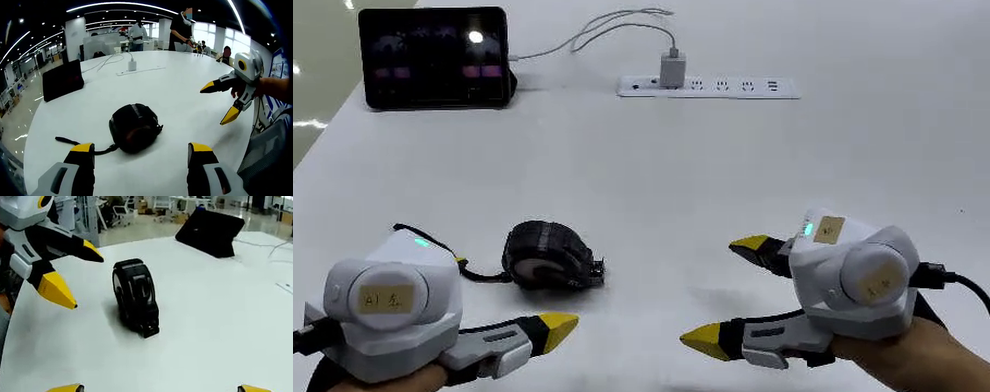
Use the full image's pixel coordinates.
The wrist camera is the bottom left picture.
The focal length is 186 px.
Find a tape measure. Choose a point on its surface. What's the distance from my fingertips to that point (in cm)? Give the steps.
Where the fingertips would meet: at (166, 380), depth ≈ 12.5 cm
Tape measure: at (134, 294), depth ≈ 24.0 cm
Ahead = object depth − fingertip depth = 24.0 − 12.5 = 11.5 cm
Right of the fingertips ≈ -3.9 cm
Down from the fingertips ≈ -6.3 cm
Straight-line distance = √(ahead² + right² + down²) = √(11.5² + (-3.9)² + (-6.3)²) = 13.7 cm
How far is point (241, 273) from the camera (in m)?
0.434
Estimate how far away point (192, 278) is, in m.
0.404
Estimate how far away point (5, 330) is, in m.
0.253
